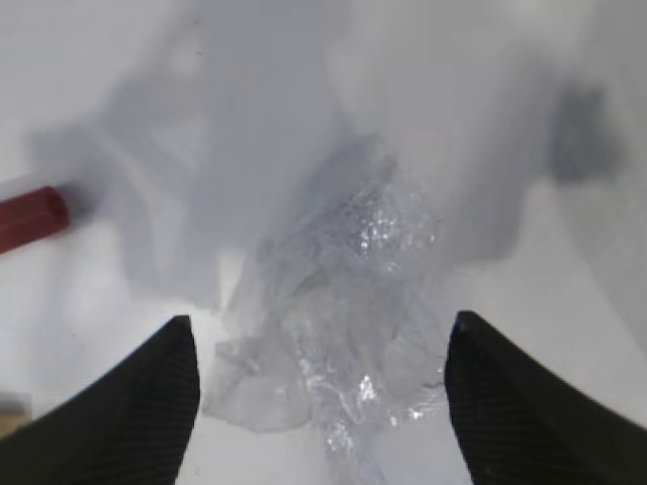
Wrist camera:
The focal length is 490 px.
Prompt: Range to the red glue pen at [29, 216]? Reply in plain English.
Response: The camera sees the red glue pen at [29, 216] at a depth of 12.0 cm.

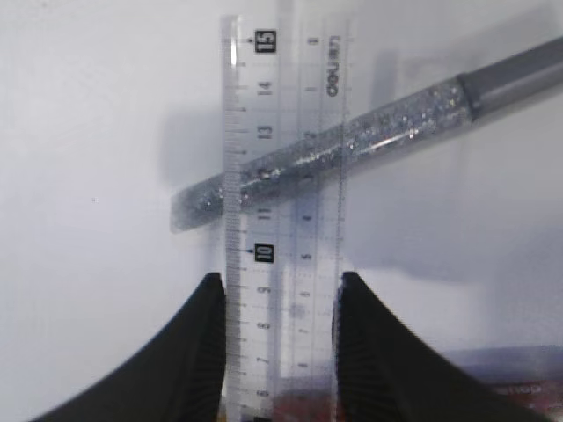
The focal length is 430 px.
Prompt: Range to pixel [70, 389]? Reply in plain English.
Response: The camera sees pixel [70, 389] at a depth of 17.4 cm.

